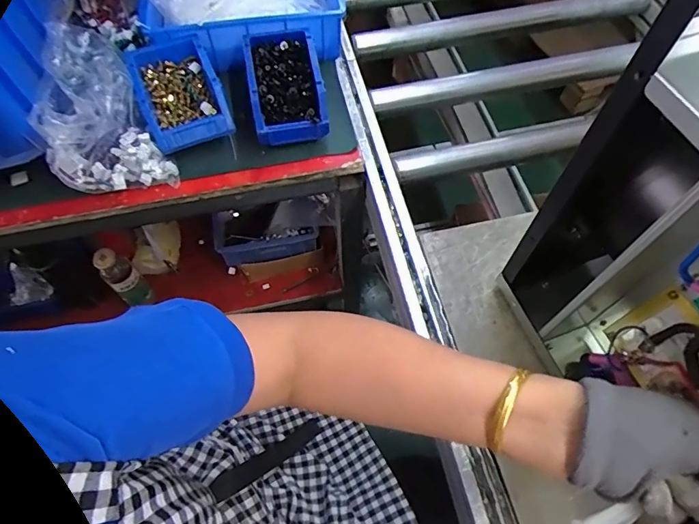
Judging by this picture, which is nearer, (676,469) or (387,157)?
(676,469)

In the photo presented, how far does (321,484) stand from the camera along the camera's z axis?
0.593 meters

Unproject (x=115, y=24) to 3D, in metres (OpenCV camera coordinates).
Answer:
(-0.370, -0.374, 0.701)

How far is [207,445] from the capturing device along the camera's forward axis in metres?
0.488

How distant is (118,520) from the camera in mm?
232

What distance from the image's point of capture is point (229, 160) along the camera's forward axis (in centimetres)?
62.5

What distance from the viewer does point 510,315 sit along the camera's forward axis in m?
0.542

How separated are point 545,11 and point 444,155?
443 mm

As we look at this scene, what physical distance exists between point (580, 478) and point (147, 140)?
0.595 meters

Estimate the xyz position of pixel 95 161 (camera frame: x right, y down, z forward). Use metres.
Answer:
(-0.322, -0.128, 0.564)

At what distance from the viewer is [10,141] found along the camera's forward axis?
1.844ft

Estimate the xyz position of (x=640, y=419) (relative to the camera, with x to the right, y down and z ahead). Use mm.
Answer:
(172, 93, 262)

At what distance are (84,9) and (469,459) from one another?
0.891 meters

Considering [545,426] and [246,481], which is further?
[246,481]

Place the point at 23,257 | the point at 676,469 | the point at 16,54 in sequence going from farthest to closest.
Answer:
the point at 23,257 → the point at 16,54 → the point at 676,469

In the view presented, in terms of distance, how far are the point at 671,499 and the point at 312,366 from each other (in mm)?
242

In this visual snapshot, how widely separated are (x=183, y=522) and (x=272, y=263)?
0.691 m

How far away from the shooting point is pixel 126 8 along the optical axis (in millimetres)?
738

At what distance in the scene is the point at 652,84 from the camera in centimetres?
26.9

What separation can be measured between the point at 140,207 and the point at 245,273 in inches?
14.81

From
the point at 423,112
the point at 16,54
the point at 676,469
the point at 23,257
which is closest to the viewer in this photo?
the point at 676,469

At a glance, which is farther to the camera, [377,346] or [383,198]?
[383,198]

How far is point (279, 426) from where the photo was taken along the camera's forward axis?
25.14 inches
